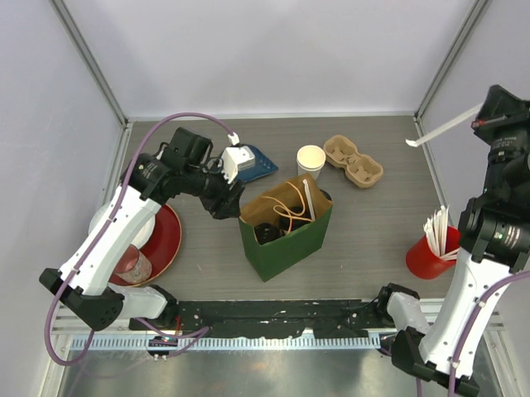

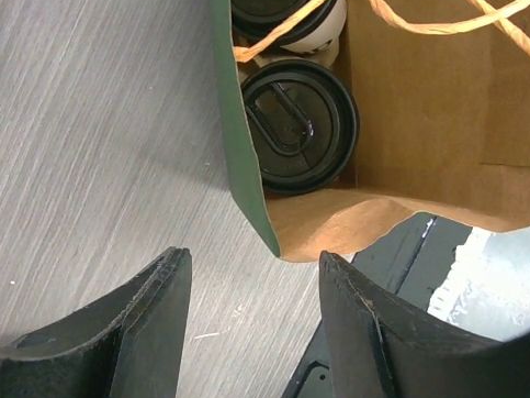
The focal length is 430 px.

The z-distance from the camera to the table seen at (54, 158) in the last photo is 0.385 metres.
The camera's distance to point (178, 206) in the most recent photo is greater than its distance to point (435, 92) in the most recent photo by 0.152 metres.
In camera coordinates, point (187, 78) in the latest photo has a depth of 0.397 metres.
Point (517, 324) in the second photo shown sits 0.480 metres from the camera.
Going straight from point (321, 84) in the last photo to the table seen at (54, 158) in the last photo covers 0.254 metres.
